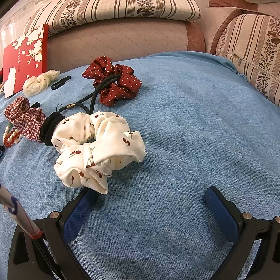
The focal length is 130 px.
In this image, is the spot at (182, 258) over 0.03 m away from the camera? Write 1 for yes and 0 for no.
1

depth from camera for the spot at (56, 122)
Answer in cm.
approximately 11.1 cm

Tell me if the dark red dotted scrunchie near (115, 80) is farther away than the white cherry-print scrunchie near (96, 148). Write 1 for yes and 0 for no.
1

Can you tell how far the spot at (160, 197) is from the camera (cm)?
approximately 9.6 cm

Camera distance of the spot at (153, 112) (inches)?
approximately 6.6 in

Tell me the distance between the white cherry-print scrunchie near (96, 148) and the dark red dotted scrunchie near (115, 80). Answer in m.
approximately 0.134 m

